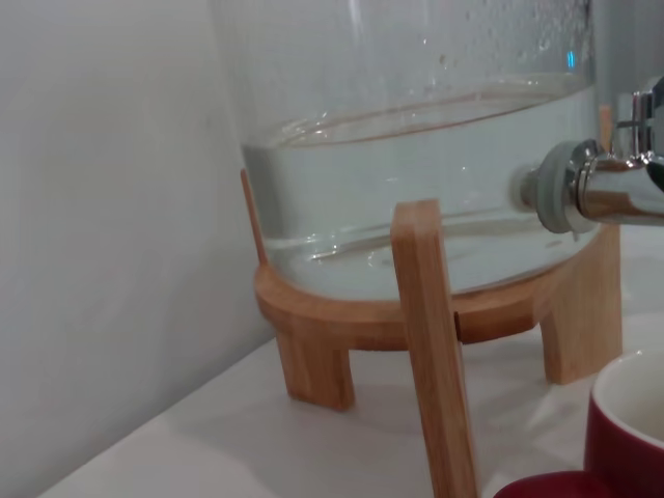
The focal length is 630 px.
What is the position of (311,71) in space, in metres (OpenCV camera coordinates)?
(-0.005, -0.064, 0.225)

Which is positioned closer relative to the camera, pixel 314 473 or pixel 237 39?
pixel 237 39

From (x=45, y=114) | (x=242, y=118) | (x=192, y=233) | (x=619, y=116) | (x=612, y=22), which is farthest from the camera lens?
(x=612, y=22)

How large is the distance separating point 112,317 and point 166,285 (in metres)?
0.04

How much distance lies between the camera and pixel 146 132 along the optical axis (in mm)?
375

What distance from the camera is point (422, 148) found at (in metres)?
0.22

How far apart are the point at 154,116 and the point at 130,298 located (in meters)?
0.11

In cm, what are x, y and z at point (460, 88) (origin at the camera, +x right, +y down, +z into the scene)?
(4.5, -5.4, 21.0)

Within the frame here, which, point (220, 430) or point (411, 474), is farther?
point (220, 430)

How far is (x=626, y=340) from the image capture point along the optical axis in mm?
370

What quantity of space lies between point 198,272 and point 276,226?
0.583 ft

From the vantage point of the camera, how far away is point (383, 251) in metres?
0.23

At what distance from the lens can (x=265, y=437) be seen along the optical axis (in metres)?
0.35

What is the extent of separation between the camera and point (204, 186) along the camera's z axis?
41.3 centimetres

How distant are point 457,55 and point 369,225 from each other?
0.210ft

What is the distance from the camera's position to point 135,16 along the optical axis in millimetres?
362

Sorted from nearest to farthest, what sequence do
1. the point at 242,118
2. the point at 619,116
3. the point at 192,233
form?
the point at 619,116 < the point at 242,118 < the point at 192,233

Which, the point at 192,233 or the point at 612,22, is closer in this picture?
the point at 192,233

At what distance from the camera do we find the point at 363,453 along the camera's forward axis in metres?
0.32

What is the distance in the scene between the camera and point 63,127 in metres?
0.34

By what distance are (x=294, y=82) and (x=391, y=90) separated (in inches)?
1.48

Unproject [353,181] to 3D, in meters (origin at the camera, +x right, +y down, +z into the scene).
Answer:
(0.010, -0.025, 0.223)

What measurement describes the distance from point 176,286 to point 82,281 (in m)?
0.07
